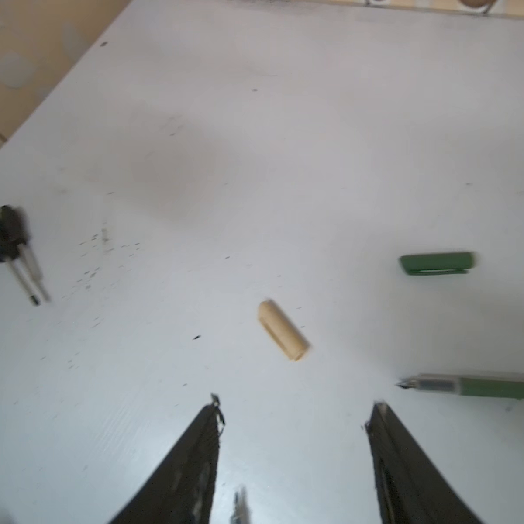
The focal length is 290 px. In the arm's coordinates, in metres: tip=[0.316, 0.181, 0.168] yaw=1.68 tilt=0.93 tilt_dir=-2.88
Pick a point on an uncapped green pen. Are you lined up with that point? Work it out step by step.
Uncapped green pen: at (501, 387)
Spot straight below the gripper: (333, 410)
Gap right in the image ~ 0.122 m
Gap up in the image ~ 0.014 m
Image right, in the arm's axes = (cos(yaw), sin(yaw)) = (cos(1.68), sin(1.68)) = (-0.109, 0.994)
Image up, in the arm's axes = (-sin(yaw), cos(yaw)) = (-0.994, -0.109)
Move = gap right * image right + gap up * image up = 0.122 * (-0.109, 0.994) + 0.014 * (-0.994, -0.109) = (-0.027, 0.120) m
Goal = tip + move = (0.316, 0.181) + (-0.027, 0.120) = (0.289, 0.301) m
Distance to move = sqrt((-0.027)**2 + 0.120**2) = 0.123 m
Lined up (within 0.02 m)? 0.123 >= 0.02, so no
